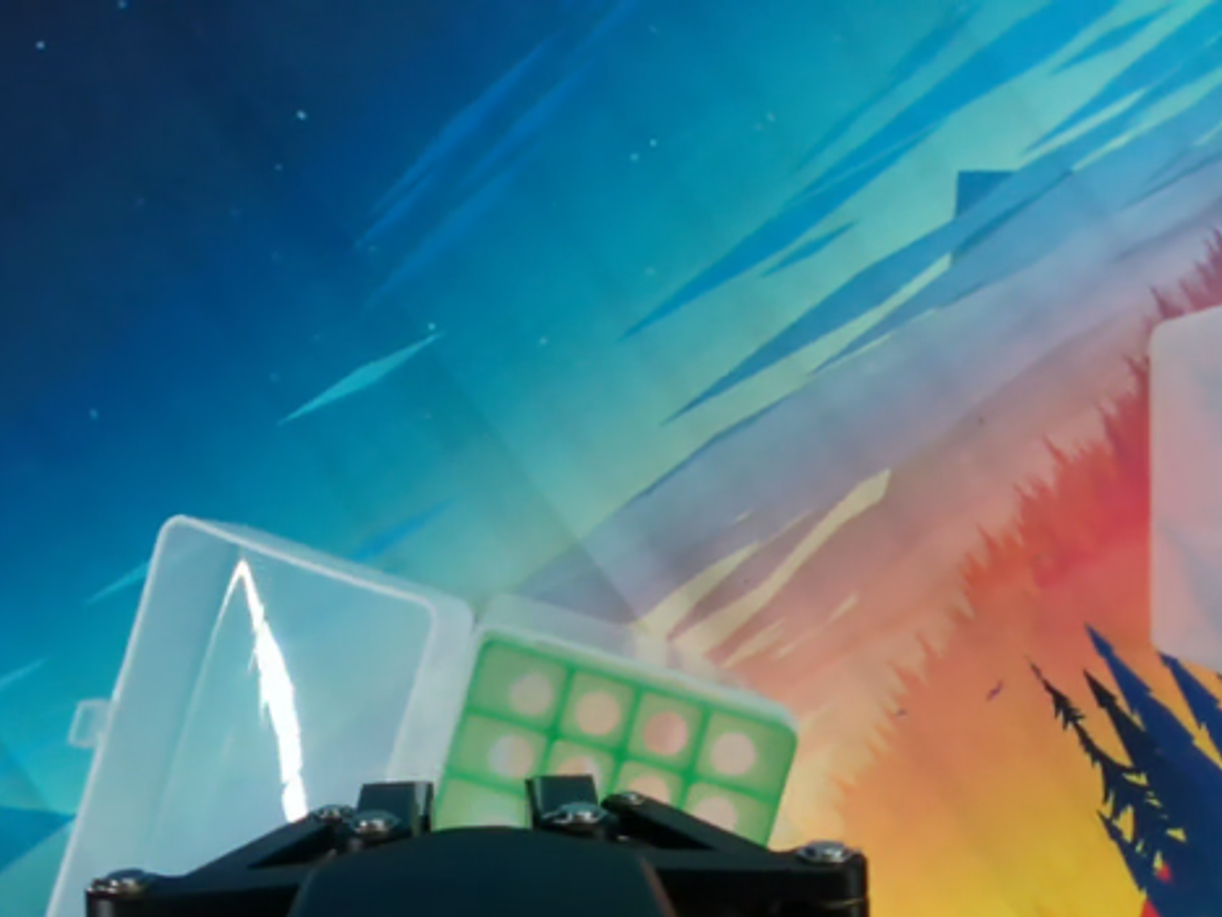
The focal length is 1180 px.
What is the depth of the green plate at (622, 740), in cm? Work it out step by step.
Actual size ~ 8.3 cm
Edges: (459, 721), (778, 801)
Size in pixels = sqrt((778 - 459)**2 + (801 - 721)**2) = 329 px
Distance = focal length * actual size / size in pixels = 1180 * 8.3 / 329 = 29.8 cm
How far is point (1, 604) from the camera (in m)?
0.433
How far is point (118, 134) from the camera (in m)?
0.430
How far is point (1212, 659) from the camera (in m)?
0.397
